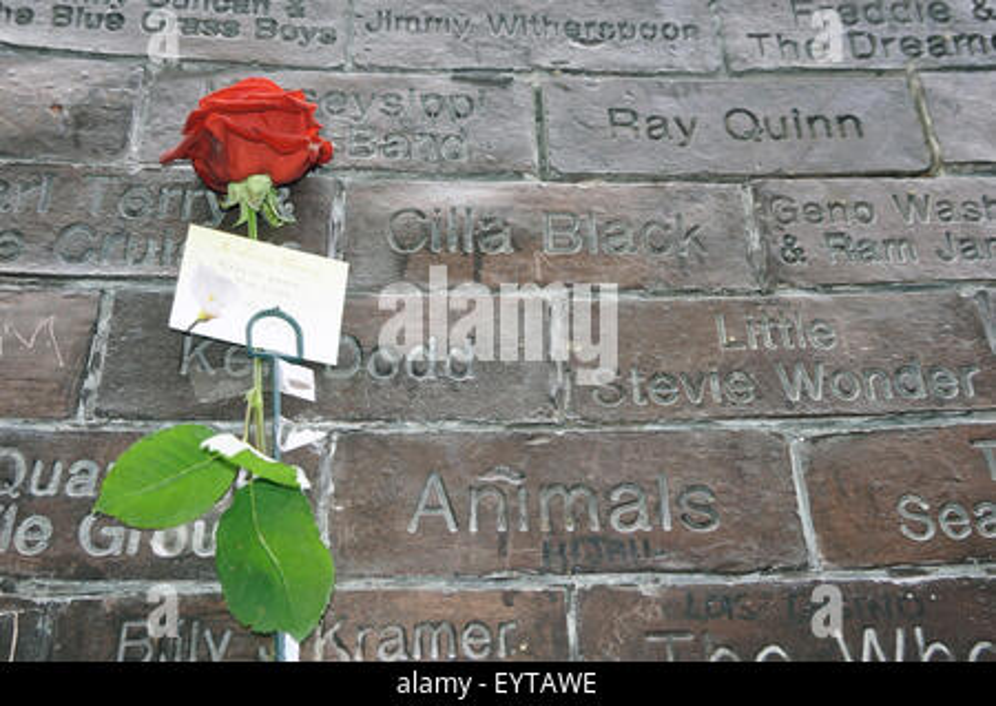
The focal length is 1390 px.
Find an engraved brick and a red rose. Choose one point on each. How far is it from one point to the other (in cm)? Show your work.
Engraved brick: at (561, 503), depth ≈ 65.2 cm
Red rose: at (251, 136), depth ≈ 65.5 cm
Gap in the image plane ≈ 22.7 cm
Depth gap = 65.5 − 65.2 = 0.3 cm
Total distance = √(gap in the image plane² + depth gap²) = √(22.7² + 0.3²) = 22.7 cm
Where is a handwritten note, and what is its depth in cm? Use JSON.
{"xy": [260, 288], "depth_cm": 66.8}
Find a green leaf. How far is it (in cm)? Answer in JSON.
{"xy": [273, 561], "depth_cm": 57.3}
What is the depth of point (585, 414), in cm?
67.2
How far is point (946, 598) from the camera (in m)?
0.640
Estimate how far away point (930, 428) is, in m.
0.674
